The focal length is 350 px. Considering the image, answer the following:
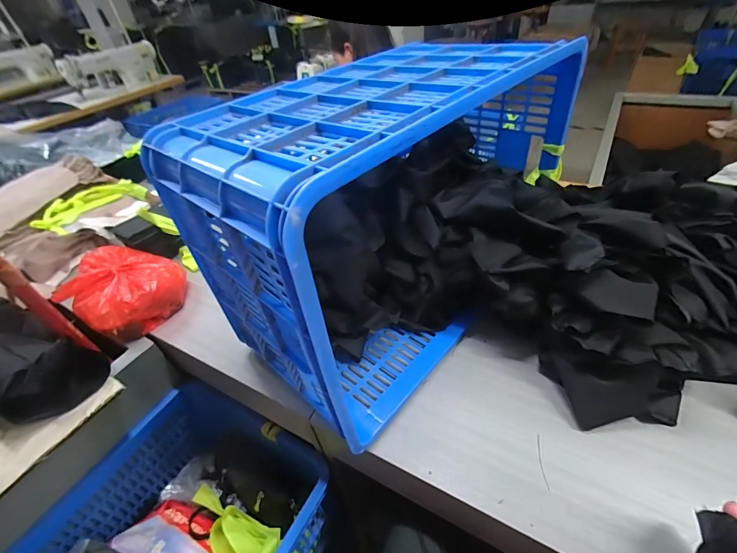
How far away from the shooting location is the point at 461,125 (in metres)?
0.627

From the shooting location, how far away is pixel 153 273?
72.4 cm

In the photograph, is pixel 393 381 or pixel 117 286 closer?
pixel 393 381

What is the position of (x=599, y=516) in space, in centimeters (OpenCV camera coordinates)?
(28.5, 29.5, 42.6)

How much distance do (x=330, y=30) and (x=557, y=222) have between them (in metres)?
1.064

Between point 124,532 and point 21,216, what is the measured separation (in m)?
0.915

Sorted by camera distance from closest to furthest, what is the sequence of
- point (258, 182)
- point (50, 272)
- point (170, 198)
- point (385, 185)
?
point (258, 182), point (170, 198), point (385, 185), point (50, 272)

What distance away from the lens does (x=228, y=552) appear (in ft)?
2.207

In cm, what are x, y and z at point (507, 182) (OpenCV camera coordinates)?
(23.3, -15.8, 57.9)

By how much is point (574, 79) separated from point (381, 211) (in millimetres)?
375

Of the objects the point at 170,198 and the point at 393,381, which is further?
the point at 393,381

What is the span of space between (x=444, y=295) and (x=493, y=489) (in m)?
0.288

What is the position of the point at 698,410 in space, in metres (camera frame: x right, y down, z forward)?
(0.463, 0.187, 0.485)

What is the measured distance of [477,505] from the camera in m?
0.444

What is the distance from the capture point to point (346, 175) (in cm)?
26.7

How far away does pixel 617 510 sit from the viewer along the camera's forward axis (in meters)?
0.432

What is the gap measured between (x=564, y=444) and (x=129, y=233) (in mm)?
968

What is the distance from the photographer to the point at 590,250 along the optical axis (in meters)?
0.483

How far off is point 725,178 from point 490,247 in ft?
2.915

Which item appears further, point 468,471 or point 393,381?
point 393,381

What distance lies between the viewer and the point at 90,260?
743mm

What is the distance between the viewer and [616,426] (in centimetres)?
49.0

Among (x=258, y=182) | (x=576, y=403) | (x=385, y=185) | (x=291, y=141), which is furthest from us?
(x=385, y=185)
